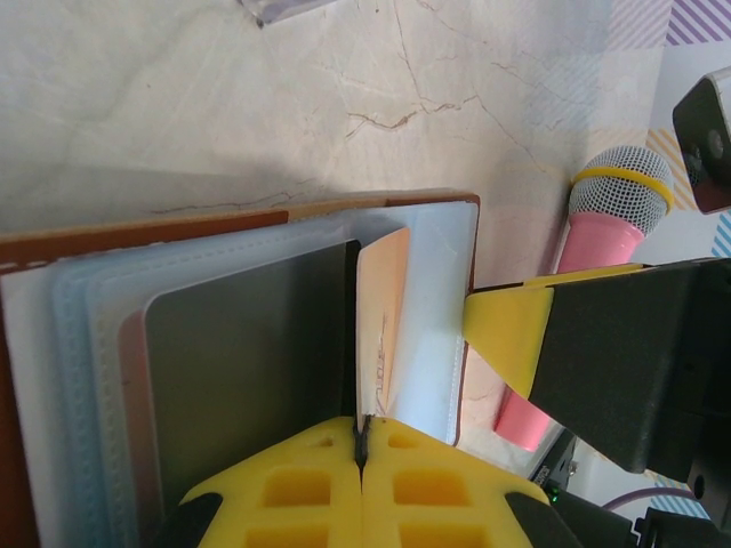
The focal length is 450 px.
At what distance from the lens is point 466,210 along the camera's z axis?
15.4cm

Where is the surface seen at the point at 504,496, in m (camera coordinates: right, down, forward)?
(0.020, 0.030, 0.061)

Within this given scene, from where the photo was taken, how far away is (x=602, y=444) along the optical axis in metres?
0.127

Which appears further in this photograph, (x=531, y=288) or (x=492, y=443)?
(x=492, y=443)

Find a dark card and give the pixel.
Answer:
(246, 365)

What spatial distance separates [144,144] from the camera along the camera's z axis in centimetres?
7.1

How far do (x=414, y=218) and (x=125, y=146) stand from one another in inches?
3.05

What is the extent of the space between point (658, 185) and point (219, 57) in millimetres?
237

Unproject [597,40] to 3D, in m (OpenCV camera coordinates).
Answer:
(0.138, -0.136, 0.256)

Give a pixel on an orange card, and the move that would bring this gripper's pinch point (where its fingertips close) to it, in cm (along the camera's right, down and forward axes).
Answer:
(383, 320), offset (0.5, -2.5, 1.3)

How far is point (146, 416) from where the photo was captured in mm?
69

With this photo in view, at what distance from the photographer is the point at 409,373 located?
13.9 cm

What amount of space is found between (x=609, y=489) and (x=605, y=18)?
0.577 m

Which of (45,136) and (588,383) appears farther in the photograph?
(588,383)

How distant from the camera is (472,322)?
0.523 feet

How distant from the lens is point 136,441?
2.67 inches

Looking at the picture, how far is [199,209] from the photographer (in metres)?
0.081

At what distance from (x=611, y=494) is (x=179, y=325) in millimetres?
692

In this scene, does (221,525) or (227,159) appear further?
(227,159)
